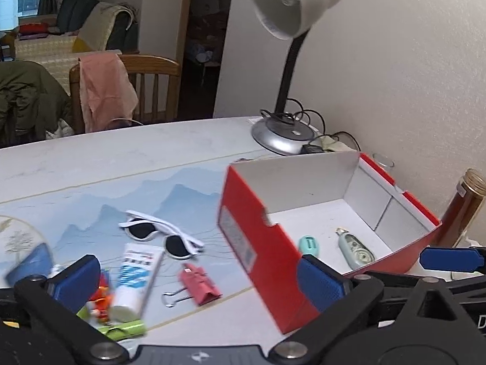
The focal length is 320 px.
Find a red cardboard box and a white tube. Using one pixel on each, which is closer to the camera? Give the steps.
Red cardboard box: at (278, 201), depth ≈ 51.7 cm
White tube: at (140, 260), depth ≈ 39.3 cm
Depths: 39.3 < 51.7
Closer: white tube
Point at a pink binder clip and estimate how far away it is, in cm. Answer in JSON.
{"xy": [194, 277], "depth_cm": 37.7}
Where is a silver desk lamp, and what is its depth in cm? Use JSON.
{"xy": [290, 0], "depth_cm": 48.8}
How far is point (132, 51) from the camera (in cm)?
207.6
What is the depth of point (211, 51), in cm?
350.7
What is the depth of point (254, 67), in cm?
113.7
